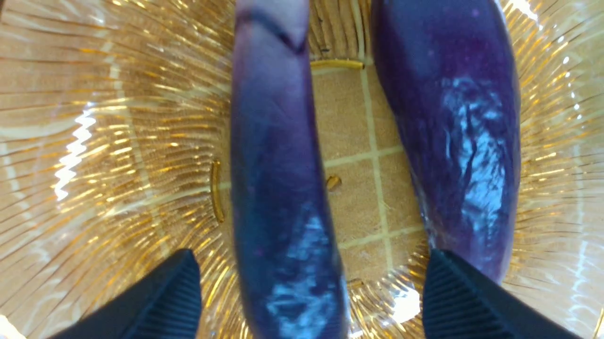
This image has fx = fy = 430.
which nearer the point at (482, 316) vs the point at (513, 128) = The point at (482, 316)
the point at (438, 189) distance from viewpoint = 15.2 centimeters
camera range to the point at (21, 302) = 14.1 centimeters
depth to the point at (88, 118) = 15.3 centimeters
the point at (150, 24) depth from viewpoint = 14.8 centimeters
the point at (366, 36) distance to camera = 16.6 centimeters
